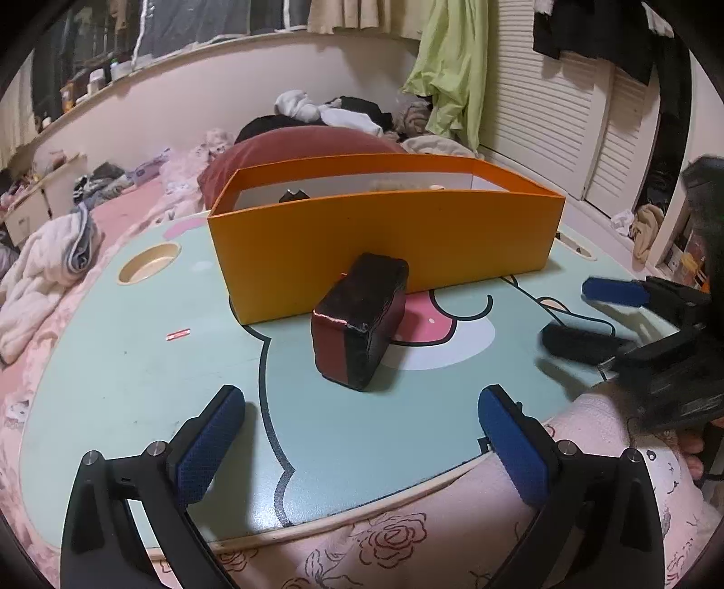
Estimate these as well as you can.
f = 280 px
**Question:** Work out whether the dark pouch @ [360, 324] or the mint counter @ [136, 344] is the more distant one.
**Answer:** mint counter

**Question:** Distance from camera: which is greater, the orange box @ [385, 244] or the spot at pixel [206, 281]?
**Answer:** spot at pixel [206, 281]

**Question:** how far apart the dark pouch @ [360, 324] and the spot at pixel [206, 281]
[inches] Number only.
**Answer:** 6.0

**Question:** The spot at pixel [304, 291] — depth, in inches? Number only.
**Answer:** 5.9

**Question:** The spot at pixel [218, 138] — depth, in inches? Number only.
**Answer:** 35.3

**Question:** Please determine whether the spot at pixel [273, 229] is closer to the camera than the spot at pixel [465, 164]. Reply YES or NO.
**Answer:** YES.

